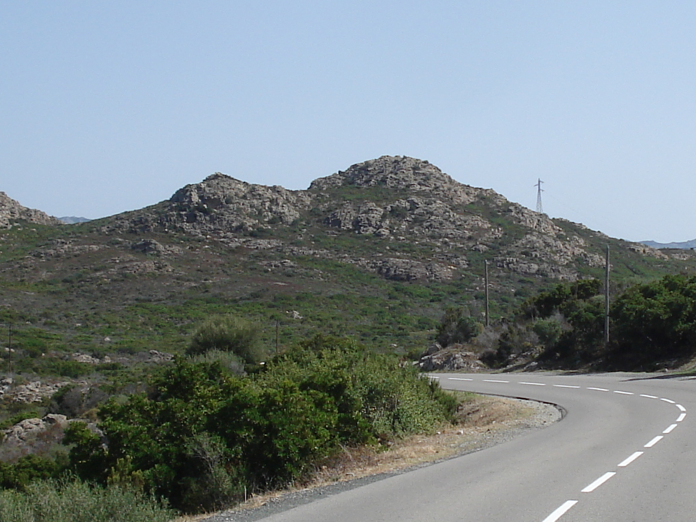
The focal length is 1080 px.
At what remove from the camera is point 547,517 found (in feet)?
38.8

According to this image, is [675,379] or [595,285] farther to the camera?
[595,285]

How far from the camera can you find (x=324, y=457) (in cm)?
1903

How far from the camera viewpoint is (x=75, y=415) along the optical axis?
36472 millimetres

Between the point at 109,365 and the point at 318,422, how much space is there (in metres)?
30.4

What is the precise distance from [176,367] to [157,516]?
250 inches

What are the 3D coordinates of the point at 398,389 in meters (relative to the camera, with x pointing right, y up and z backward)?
(1.18, -3.01, -25.20)

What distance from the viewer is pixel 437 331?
72906 millimetres

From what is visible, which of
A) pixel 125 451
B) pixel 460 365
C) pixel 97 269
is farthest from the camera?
pixel 97 269

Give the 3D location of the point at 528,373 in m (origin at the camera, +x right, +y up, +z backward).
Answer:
(9.60, -6.00, -56.65)

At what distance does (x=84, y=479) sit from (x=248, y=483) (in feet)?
8.13

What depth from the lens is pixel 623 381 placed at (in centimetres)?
4508

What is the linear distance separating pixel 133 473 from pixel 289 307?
57543 mm

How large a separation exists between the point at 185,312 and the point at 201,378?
51086mm

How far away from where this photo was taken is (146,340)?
192 ft

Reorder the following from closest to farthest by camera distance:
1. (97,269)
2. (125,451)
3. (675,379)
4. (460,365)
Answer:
1. (125,451)
2. (675,379)
3. (460,365)
4. (97,269)

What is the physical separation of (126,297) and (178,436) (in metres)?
59.2

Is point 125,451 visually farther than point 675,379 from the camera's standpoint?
No

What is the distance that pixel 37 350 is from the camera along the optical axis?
2091 inches

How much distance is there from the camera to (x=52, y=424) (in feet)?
107

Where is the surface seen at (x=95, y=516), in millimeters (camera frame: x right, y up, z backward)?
(-3071, -3179, -13896)

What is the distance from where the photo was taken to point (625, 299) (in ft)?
193

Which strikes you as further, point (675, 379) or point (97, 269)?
point (97, 269)
